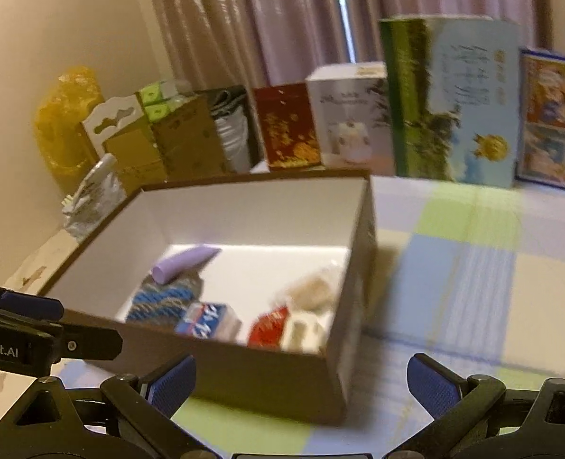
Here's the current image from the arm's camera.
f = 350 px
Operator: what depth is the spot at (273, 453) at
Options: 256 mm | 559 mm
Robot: 256 mm
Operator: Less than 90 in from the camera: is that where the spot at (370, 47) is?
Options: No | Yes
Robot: Yes
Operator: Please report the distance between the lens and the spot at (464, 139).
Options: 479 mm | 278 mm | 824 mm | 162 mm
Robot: 479 mm
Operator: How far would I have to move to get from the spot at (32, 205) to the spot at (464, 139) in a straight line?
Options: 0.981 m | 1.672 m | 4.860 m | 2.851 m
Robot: 1.672 m
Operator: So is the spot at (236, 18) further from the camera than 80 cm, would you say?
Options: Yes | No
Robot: Yes
